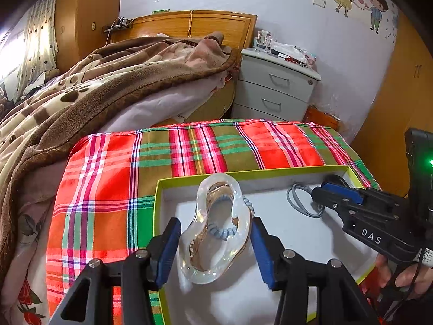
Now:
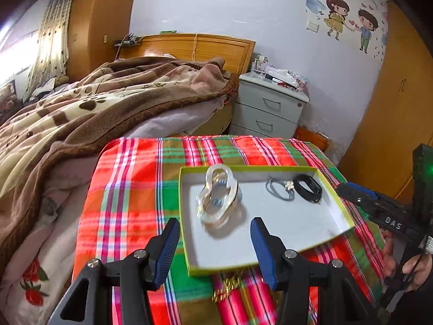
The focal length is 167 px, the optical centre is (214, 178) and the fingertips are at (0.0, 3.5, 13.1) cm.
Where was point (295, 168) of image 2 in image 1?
[324, 168]
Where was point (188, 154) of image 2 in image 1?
[175, 152]
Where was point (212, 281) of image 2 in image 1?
out of view
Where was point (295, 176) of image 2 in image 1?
[324, 178]
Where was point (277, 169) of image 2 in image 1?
[302, 171]
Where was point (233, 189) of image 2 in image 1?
[243, 223]
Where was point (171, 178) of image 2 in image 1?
[148, 194]
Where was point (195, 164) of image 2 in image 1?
[185, 166]
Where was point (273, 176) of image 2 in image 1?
[297, 180]
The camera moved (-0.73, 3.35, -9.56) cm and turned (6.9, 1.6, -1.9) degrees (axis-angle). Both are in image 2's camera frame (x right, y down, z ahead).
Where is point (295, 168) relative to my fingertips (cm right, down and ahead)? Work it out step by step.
Match in image 1: (324, 168)
Lens distortion: too large to triangulate
Depth by eye: about 29.4 cm
Right of the camera: about 15.6 cm
Down from the camera: about -1.9 cm
Offset = (right, down, depth) - fingertips = (15.6, -1.9, 29.4) - (0.0, 3.5, 13.1) = (15.6, -5.4, 16.3) cm
If I closed now, would that point be between the fingertips? no
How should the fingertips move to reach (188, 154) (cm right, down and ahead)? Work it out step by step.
Match in image 1: (175, 152)
Lens distortion: small
Without the rotation = (175, 152) rotated by (-6.9, -1.6, 1.9) degrees = (171, 171)
Disparity in x = 171 - 188 = -17 px
Pixels from centre = 171 - 214 = -43 px
Depth = (focal length * move right - pixels from centre * move ahead) / disparity = (167 * (-0.73) - (-43) * (-9.56)) / (-17) = (-121.91 - 411.08) / (-17) = -532.99 / (-17) = 31.4 cm
Right of the camera = (x - centre x) * depth / focal length = (188 - 214) * 31.4 / 167 = -4.9 cm
Down from the camera = (y - centre y) * depth / focal length = (154 - 178) * 31.4 / 167 = -4.5 cm
Offset = (right, down, depth) - fingertips = (-4.9, -4.5, 31.4) - (0.0, 3.5, 13.1) = (-4.9, -8.0, 18.3) cm
If I closed now, would that point be between the fingertips? no
